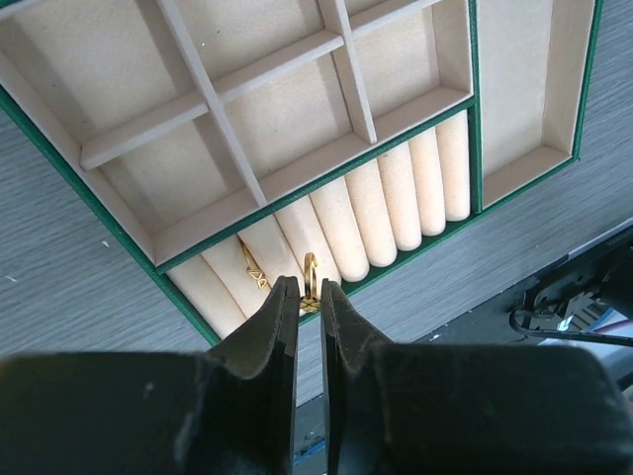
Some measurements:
> Estimate, in the real 3D scene, the distance from the spot at (602,104) to the spot at (364,242). Round it. Tell me briefly.
About 0.18 m, straight-line.
> Check whether the spot at (602,104) lies at a greater depth than the spot at (206,327).
Yes.
> Tell me the distance from the camera to the spot at (190,207). Round it. Tell me briefly.
Somewhere near 0.15 m.
